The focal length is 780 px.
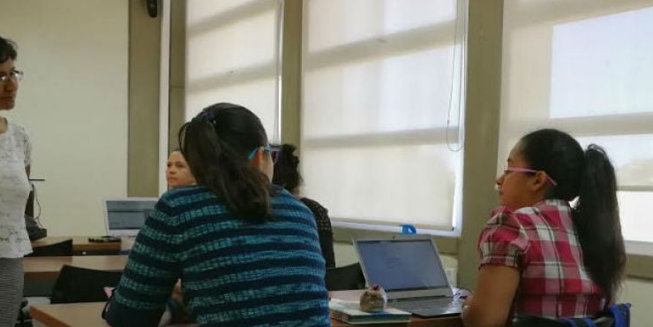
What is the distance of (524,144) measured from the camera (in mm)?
2376

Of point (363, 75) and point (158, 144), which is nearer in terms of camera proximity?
point (363, 75)

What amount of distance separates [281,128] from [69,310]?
4.28 metres

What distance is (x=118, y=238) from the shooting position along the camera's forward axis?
4357 mm

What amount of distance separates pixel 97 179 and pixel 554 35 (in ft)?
17.4

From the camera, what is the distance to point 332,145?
582 centimetres

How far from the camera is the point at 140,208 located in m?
4.76

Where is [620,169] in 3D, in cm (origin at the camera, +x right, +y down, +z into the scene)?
(141, 3, 371)

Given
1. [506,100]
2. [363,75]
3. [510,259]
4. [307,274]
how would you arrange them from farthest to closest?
[363,75]
[506,100]
[510,259]
[307,274]

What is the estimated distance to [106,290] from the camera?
7.92 ft

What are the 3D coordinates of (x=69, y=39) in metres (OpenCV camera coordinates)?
(-2.55, -1.22, 7.82)

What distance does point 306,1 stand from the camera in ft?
20.0

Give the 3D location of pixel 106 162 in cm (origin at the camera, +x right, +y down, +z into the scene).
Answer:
(-224, -1, 799)

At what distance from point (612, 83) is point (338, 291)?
5.81 feet

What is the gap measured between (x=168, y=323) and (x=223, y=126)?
0.50 meters

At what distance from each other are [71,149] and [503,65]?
4.93 metres

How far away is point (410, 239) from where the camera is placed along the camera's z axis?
8.82 feet

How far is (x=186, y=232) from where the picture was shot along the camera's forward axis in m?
1.59

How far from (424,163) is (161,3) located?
4398 millimetres

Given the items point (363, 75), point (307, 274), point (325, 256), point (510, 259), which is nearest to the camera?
point (307, 274)

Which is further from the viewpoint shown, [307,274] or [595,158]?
[595,158]

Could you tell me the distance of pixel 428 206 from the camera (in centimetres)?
490

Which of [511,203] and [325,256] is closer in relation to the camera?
[511,203]
